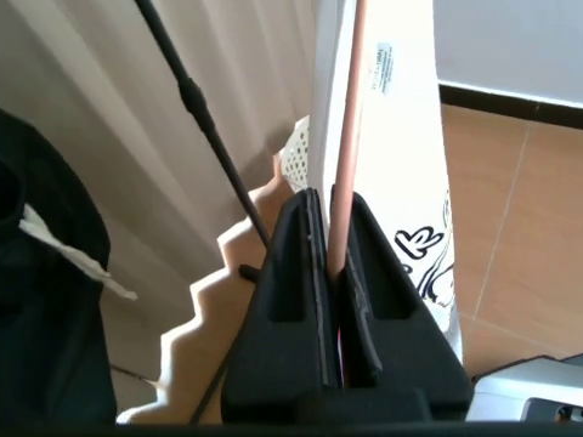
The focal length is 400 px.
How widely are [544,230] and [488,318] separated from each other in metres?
0.34

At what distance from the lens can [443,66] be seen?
1.36 meters

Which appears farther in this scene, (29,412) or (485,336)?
(485,336)

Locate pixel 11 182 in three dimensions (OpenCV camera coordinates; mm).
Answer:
(-255, -33, 359)

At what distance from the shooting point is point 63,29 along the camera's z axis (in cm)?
64.5

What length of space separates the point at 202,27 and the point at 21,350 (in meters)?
0.74

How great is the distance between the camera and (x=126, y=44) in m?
0.74

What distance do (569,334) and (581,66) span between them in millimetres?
776

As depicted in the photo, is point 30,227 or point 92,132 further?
point 92,132

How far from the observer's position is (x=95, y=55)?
27.70 inches

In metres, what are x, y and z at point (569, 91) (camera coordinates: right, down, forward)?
(0.871, -0.399, 1.226)

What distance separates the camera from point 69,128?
0.72 m

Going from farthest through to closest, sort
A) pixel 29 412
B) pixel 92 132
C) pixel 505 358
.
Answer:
pixel 505 358, pixel 92 132, pixel 29 412

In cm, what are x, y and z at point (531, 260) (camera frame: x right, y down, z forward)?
(69.3, 12.1, 113.1)

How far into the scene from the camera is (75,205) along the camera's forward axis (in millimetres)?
546

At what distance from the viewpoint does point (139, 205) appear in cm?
92.1

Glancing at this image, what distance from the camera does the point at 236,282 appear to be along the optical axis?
131.0 centimetres

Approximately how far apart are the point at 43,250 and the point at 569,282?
1.22 metres

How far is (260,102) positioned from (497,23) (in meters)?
0.74

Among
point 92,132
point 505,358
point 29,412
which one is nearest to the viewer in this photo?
point 29,412

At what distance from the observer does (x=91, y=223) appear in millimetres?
577

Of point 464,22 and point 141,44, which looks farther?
point 464,22

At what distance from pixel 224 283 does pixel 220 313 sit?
10.5cm
